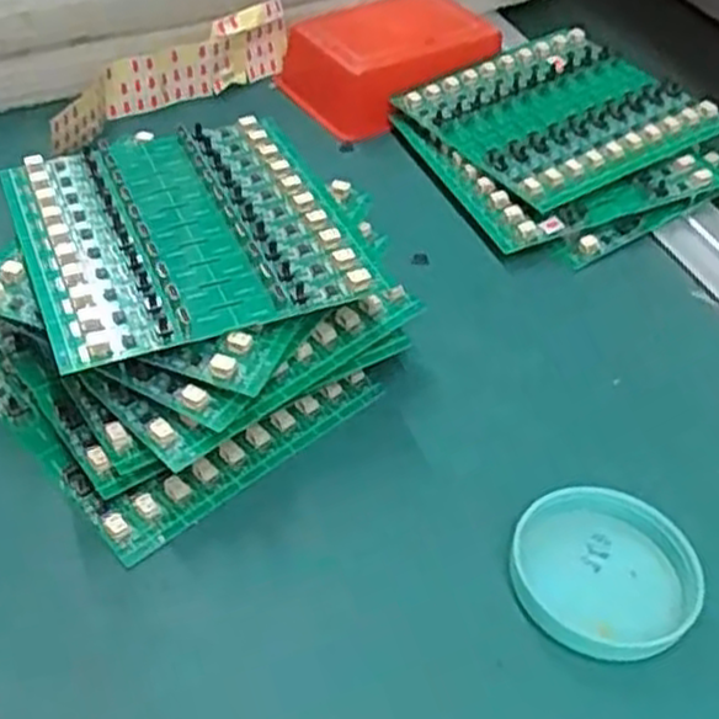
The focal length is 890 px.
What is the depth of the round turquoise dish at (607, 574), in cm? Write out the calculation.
Edge pixels: (508, 574), (704, 574)
Actual size ≈ 7.1 cm
Apparent size = 704 - 508 = 196 px
Distance = focal length · actual size / apparent size = 890 · 7.1 / 196 = 32.2 cm
